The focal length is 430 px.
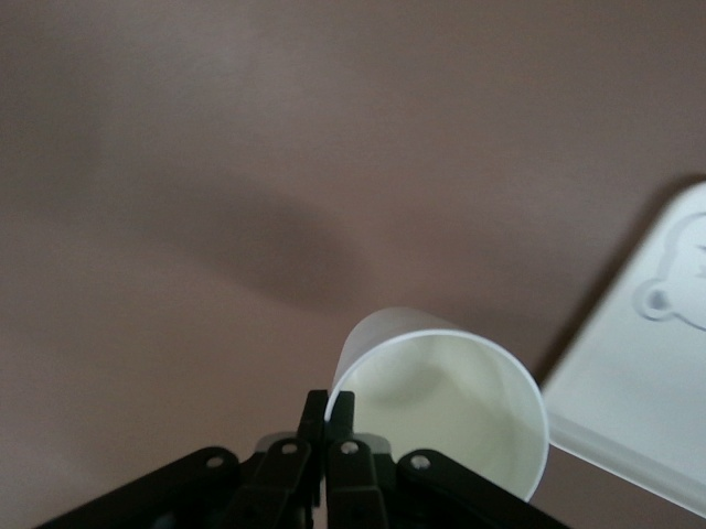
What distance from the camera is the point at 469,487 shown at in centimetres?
10.1

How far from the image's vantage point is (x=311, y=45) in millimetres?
283

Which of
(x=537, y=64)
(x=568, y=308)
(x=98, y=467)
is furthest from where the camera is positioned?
(x=98, y=467)

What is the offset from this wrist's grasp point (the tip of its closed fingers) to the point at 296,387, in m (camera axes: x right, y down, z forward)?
(-0.039, 0.034, 0.184)

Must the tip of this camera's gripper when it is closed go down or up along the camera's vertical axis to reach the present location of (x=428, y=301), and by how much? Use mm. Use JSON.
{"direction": "up", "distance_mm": 38}

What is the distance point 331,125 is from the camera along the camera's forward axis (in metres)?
0.294

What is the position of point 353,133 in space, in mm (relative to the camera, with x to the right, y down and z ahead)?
(-2, -93, 295)

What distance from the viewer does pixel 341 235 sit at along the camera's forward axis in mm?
313

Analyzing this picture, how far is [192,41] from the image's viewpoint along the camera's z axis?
0.946 feet

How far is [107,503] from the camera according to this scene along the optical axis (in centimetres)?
9.4

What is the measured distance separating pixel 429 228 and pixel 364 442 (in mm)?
205

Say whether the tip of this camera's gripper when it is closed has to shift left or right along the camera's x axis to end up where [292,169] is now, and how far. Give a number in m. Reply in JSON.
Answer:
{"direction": "left", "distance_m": 0.035}

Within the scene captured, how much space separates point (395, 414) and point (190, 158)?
227 millimetres

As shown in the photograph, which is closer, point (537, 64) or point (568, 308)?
point (537, 64)

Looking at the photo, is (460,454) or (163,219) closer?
(460,454)

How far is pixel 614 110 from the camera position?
27.7 centimetres

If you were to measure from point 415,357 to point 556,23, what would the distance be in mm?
227

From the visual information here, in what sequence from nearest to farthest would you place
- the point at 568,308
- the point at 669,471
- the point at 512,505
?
the point at 512,505
the point at 568,308
the point at 669,471

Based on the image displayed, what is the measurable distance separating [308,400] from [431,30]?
0.802ft

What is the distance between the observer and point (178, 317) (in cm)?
34.2

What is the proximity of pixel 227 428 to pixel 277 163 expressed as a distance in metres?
0.226

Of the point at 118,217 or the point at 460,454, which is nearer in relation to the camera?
the point at 460,454

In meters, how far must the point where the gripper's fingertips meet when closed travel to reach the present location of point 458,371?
0.083

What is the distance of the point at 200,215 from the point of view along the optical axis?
1.046 ft

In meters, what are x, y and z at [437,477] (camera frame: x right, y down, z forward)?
(0.020, 0.051, 0.104)

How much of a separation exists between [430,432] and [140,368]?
0.865ft

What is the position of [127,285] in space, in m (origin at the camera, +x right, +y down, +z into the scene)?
(-0.183, 0.013, 0.339)
